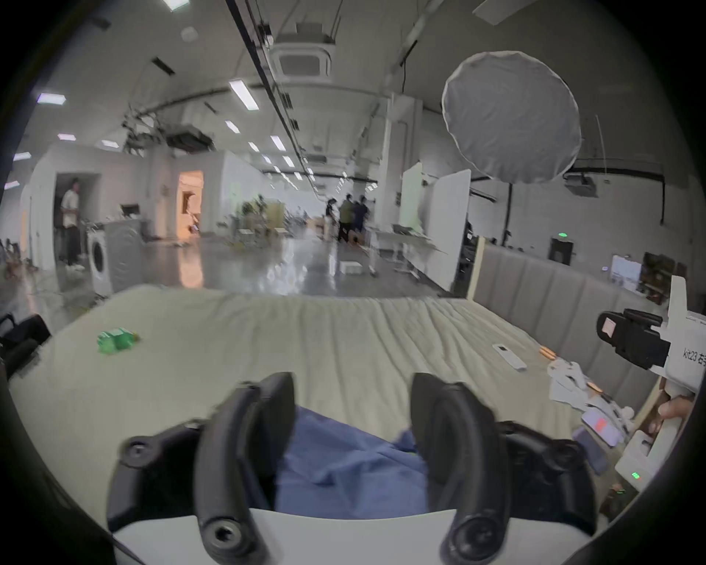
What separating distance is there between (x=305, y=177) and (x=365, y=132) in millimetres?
2800

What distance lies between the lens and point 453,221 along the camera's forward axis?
107.79 inches

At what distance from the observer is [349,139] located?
6895 millimetres

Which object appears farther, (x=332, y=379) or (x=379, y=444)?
(x=332, y=379)

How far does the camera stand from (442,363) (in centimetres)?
55.4

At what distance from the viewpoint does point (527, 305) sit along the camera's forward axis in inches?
29.18

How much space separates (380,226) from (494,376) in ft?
18.98

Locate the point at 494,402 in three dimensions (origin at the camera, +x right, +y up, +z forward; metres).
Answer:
(0.350, -0.297, 0.389)

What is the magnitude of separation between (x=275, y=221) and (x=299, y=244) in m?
1.64

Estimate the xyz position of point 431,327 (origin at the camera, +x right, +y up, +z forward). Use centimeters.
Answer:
(30.6, -17.4, 77.0)

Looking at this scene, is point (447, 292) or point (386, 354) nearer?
point (386, 354)

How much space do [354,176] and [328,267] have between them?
4940mm

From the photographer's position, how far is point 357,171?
23.091ft

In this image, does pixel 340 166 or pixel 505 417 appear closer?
pixel 505 417

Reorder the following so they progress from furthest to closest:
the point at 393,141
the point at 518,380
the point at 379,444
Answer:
the point at 393,141, the point at 518,380, the point at 379,444

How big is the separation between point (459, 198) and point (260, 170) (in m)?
7.33

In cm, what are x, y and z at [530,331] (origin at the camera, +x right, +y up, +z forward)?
(79.7, -21.9, 70.6)

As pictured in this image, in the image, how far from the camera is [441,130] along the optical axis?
5.72 m

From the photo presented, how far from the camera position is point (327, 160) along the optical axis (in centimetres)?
712.2

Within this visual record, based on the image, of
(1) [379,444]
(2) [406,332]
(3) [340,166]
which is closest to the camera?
(1) [379,444]

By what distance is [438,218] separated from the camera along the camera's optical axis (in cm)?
323.8

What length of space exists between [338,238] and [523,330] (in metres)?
6.19

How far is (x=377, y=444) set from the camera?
0.30 metres
